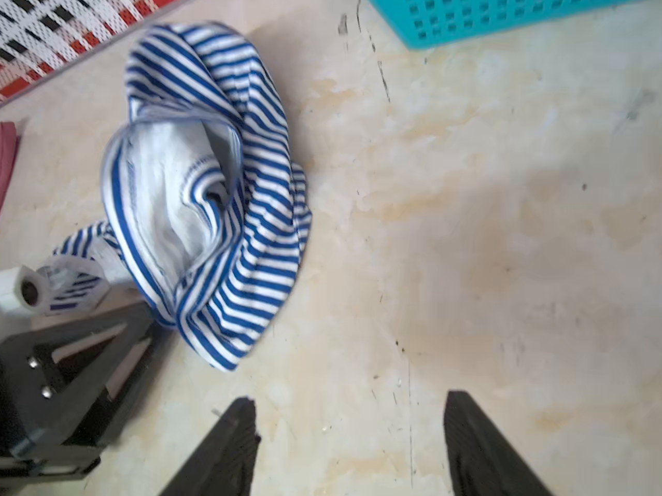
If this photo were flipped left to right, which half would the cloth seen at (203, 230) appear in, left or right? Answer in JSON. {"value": "right"}
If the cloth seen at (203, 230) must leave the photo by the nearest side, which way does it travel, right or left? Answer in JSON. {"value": "left"}
